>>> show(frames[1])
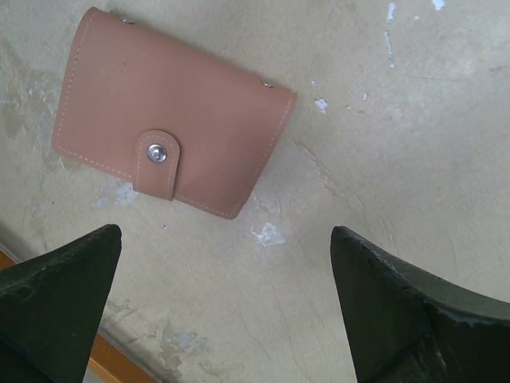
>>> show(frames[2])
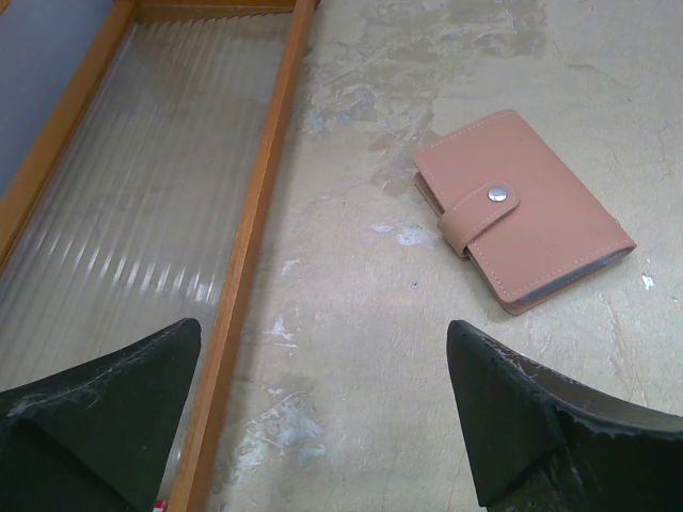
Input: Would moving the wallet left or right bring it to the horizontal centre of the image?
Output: left
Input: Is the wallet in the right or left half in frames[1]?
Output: left
